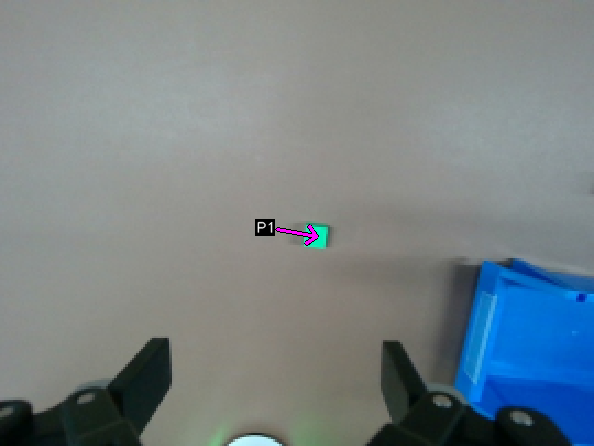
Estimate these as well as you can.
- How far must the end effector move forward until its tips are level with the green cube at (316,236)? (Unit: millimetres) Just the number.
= 418
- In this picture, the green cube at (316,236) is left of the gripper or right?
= right
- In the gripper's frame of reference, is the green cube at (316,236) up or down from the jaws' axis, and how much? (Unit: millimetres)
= up by 10
